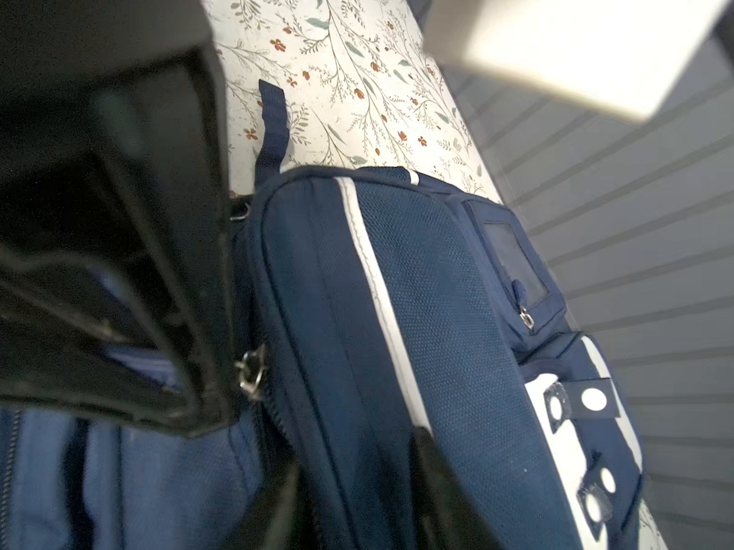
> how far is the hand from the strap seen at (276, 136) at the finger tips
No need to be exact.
0.26 metres.
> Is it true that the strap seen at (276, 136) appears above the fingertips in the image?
Yes.
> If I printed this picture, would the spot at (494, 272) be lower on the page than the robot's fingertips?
No.
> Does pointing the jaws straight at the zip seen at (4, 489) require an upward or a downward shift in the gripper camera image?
Down.
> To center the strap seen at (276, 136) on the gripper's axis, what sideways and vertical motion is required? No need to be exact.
Left 0.08 metres, up 0.06 metres.
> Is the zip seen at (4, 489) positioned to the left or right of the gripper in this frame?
Left.
